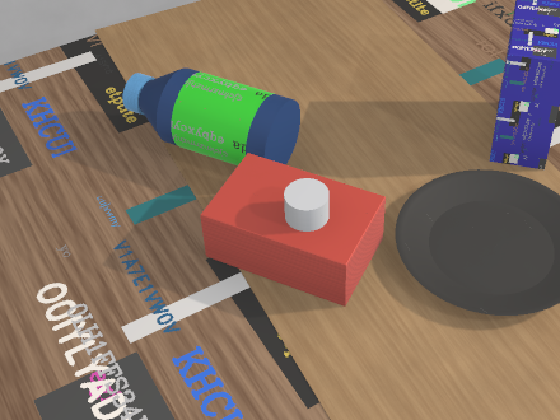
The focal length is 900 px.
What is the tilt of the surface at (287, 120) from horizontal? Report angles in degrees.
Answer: 90 deg
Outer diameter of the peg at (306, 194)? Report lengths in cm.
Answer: 2.9 centimeters
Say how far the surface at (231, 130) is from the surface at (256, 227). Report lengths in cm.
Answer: 9.2 centimeters
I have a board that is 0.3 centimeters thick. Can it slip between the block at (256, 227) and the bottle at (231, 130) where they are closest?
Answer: yep
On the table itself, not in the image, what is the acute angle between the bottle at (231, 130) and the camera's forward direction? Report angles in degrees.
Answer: 61 deg
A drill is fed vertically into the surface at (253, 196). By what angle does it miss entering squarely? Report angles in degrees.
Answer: 0 deg
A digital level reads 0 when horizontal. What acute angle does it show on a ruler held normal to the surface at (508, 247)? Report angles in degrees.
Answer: 90 deg
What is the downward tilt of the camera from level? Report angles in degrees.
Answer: 46 deg
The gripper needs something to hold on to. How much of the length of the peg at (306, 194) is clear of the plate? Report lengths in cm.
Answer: 2.0 centimeters
